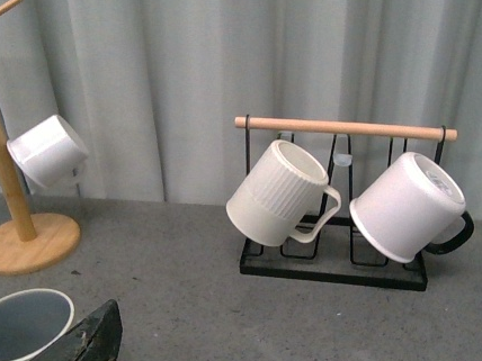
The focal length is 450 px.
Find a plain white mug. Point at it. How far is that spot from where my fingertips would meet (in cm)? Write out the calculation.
Where the fingertips would meet: pixel (294, 312), depth ≈ 10.0 cm
Plain white mug: pixel (412, 202), depth ≈ 44.7 cm
Ahead = object depth - fingertip depth = 44.7 - 10.0 = 34.7 cm
Right of the fingertips ≈ 14.5 cm
Down from the fingertips ≈ -3.1 cm
Straight-line distance = √(ahead² + right² + down²) = √(34.7² + 14.5² + (-3.1)²) = 37.7 cm
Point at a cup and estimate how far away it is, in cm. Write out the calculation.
Location: (287, 180)
Opposite edges: (254, 241), (316, 161)
Apparent span = √((316 - 254)² + (241 - 161)²) = 101 px
Actual span ≈ 11.3 cm
Distance from the camera = focal length × actual span / apparent span = 450 × 11.3 / 101 = 50.3 cm
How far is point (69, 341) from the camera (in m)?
0.081
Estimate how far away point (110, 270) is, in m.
0.562
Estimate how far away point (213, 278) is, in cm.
54.9
